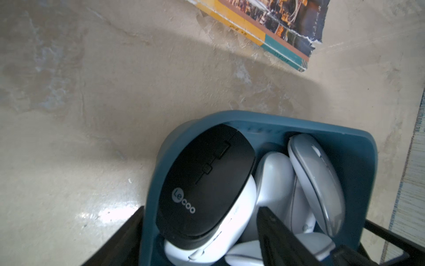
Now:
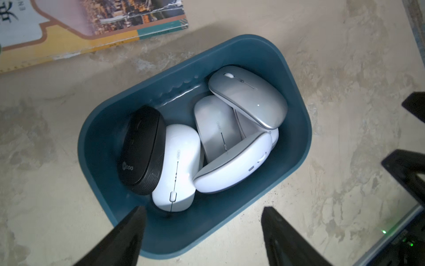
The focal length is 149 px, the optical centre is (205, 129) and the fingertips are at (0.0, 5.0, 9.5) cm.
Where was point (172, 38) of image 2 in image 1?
[281, 67]
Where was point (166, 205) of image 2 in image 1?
[179, 259]
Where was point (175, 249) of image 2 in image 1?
out of view
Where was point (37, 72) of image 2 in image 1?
out of view
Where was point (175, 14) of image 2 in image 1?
[302, 50]
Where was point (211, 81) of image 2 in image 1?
[296, 142]
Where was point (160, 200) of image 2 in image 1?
[176, 250]
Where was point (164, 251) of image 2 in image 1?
out of view
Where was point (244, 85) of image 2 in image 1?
[327, 174]
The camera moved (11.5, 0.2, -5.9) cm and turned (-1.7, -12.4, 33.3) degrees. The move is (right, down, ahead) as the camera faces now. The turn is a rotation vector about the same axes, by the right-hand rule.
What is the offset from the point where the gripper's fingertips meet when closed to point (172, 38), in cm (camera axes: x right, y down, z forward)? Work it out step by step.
In image 1: (281, 67)
Lens distortion: small
Corrected for the turn = (281, 67) rotated by (1.7, 12.4, -33.3) degrees = (269, 9)
Parallax in x = 269 − 172 = 97 px
Pixels from centre = 269 − 205 = 64 px
Depth = (focal length × move right − pixels from centre × move ahead) ÷ parallax = (149 × 11.5 − 64 × (-5.9)) ÷ 97 = (1713.5 − (-377.6)) ÷ 97 = 2091.1 ÷ 97 = 21.6 cm
Right of the camera ≈ -4.8 cm
Down from the camera ≈ -12.4 cm
From the fingertips = (right, down, depth) − fingertips = (-4.8, -12.4, 21.6) − (0.0, 5.0, 9.5) = (-4.8, -17.4, 12.1) cm
Between the fingers? no
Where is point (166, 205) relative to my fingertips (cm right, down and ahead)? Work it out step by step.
In image 1: (179, 259)
Lens distortion: small
Corrected for the turn = (179, 259) rotated by (1.7, 12.4, -33.3) degrees = (285, 240)
Parallax in x = 285 − 166 = 119 px
Pixels from centre = 285 − 205 = 80 px
Depth = (focal length × move right − pixels from centre × move ahead) ÷ parallax = (149 × 11.5 − 80 × (-5.9)) ÷ 119 = (1713.5 − (-472)) ÷ 119 = 2185.5 ÷ 119 = 18.4 cm
Right of the camera ≈ -4.8 cm
Down from the camera ≈ 8.8 cm
From the fingertips = (right, down, depth) − fingertips = (-4.8, 8.8, 18.4) − (0.0, 5.0, 9.5) = (-4.8, 3.8, 8.9) cm
Between the fingers? no
